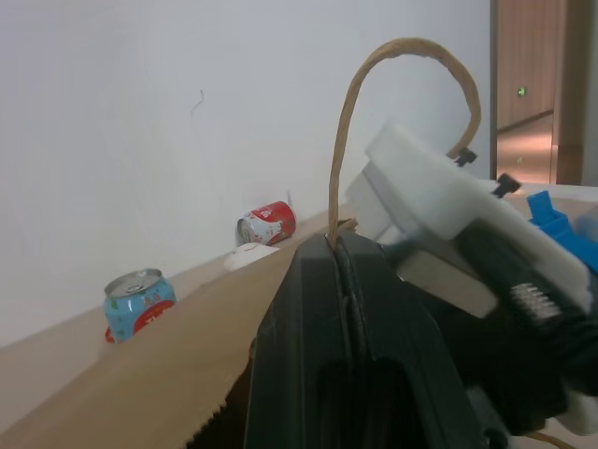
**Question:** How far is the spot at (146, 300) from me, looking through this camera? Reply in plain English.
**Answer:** About 34.2 centimeters from the camera.

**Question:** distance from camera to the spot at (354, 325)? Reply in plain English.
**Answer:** Approximately 6.3 centimeters.

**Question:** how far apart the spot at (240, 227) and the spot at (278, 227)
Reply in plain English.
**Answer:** Just about 7.0 centimeters.

